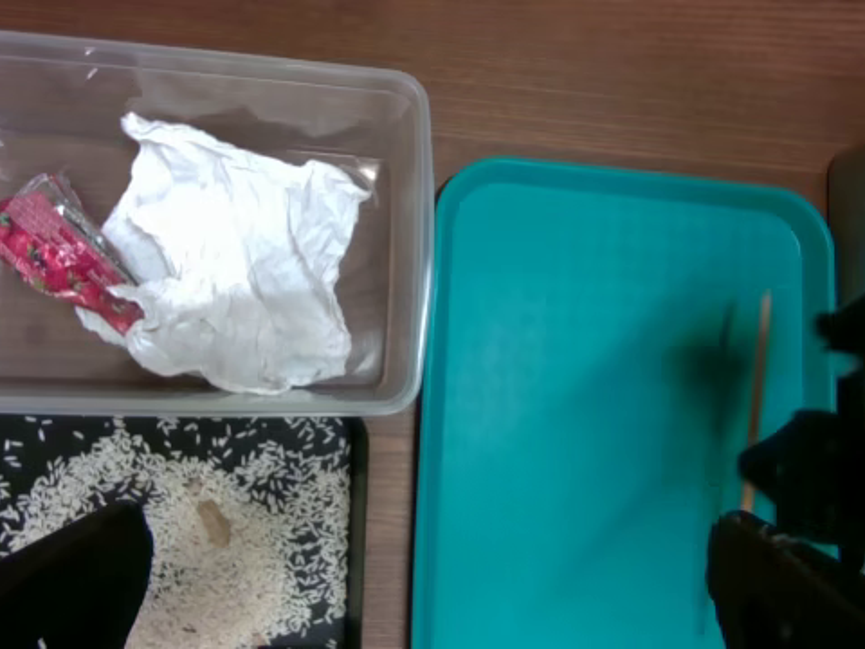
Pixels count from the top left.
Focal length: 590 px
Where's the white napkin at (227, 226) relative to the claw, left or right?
My answer: left.
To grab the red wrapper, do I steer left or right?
Easy: left.
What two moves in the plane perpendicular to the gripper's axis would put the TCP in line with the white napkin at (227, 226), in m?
The gripper should go 0.131 meters left and 0.035 meters down.
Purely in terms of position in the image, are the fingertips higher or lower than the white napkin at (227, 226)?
The fingertips are lower in the image.
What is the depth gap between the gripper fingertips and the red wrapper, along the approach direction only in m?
Close to 0.261 meters.
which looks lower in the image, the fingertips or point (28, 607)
In the image, point (28, 607) appears lower than the fingertips.
